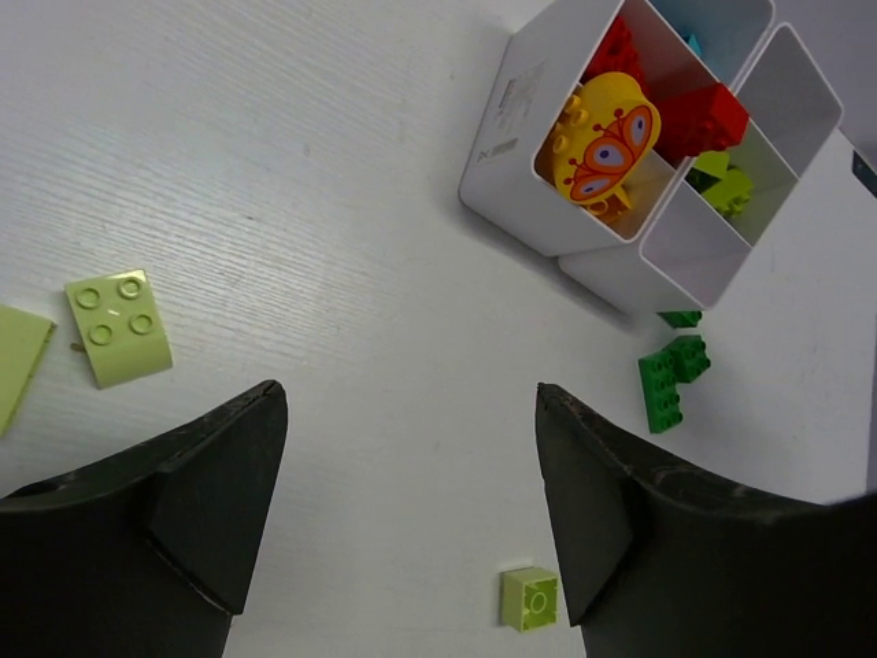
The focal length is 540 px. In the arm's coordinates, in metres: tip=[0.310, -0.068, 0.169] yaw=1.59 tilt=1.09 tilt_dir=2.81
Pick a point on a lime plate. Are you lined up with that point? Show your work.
Lime plate: at (119, 328)
Spot straight below the gripper: (254, 390)
Offset right in the picture ≈ -0.065 m
Offset up in the picture ≈ 0.026 m
Picture right, in the arm's axes = (cos(yaw), sin(yaw)) = (cos(1.59), sin(1.59)) = (-0.019, 1.000)
Picture up, in the arm's axes = (-sin(yaw), cos(yaw)) = (-1.000, -0.019)
Move = offset right × picture right + offset up × picture up = -0.065 × (-0.019, 1.000) + 0.026 × (-1.000, -0.019) = (-0.025, -0.065) m
Target = tip + move = (0.310, -0.068) + (-0.025, -0.065) = (0.285, -0.133) m
Distance to move = √((-0.025)² + (-0.065)²) = 0.070 m
Lined up (within 0.02 m)? 0.070 ≥ 0.02, so no
